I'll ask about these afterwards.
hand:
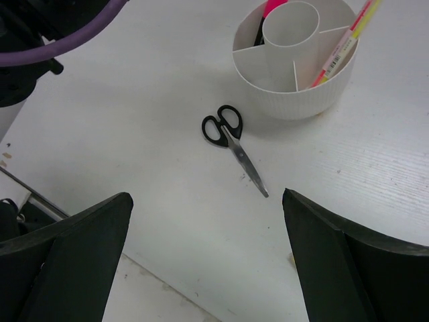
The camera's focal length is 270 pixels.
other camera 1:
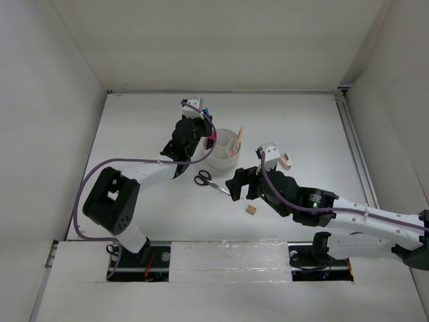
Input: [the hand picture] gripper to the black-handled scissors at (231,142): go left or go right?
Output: right
